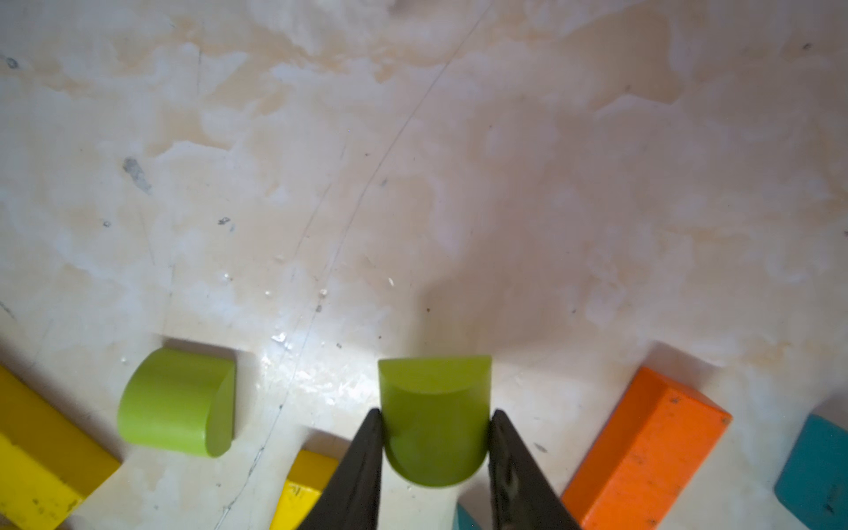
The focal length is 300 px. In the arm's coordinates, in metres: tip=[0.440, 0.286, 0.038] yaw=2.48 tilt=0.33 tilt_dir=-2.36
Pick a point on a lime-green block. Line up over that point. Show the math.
Lime-green block: pixel (434, 386)
Where the gripper would land: (425, 432)
Gap right in the image ≈ 0.003 m
Gap up in the image ≈ 0.017 m
Image right, in the arm's axes = (cos(yaw), sin(yaw)) = (cos(2.48), sin(2.48)) = (-0.789, 0.614)
Image up, in the arm's axes = (-sin(yaw), cos(yaw)) = (-0.614, -0.789)
Move = gap right * image right + gap up * image up = 0.003 * (-0.789, 0.614) + 0.017 * (-0.614, -0.789) = (-0.013, -0.012) m
Target = tip + move = (0.440, 0.286) + (-0.013, -0.012) = (0.427, 0.274) m
Length of the move = sqrt((-0.013)^2 + (-0.012)^2) = 0.018 m
Lined up to begin with (within 0.02 m)? 0.018 < 0.02, so yes
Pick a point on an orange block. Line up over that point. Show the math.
Orange block: pixel (643, 450)
Where the gripper would land: (425, 432)
Gap right in the image ≈ 0.084 m
Gap up in the image ≈ -0.018 m
Image right, in the arm's axes = (cos(yaw), sin(yaw)) = (cos(2.48), sin(2.48)) = (-0.789, 0.614)
Image up, in the arm's axes = (-sin(yaw), cos(yaw)) = (-0.614, -0.789)
Move = gap right * image right + gap up * image up = 0.084 * (-0.789, 0.614) + (-0.018) * (-0.614, -0.789) = (-0.055, 0.066) m
Target = tip + move = (0.440, 0.286) + (-0.055, 0.066) = (0.385, 0.352) m
Length of the move = sqrt((-0.055)^2 + 0.066^2) = 0.086 m
Lined up to begin with (within 0.02 m)? 0.086 >= 0.02, so no
